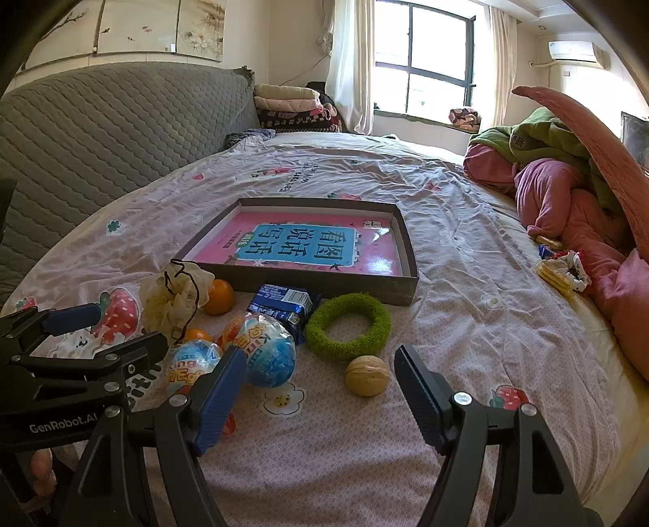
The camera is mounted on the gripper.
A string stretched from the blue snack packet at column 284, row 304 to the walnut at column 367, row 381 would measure 10.4 cm.
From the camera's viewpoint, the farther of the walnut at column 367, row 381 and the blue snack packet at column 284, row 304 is the blue snack packet.
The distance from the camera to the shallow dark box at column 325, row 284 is 26.4 cm.
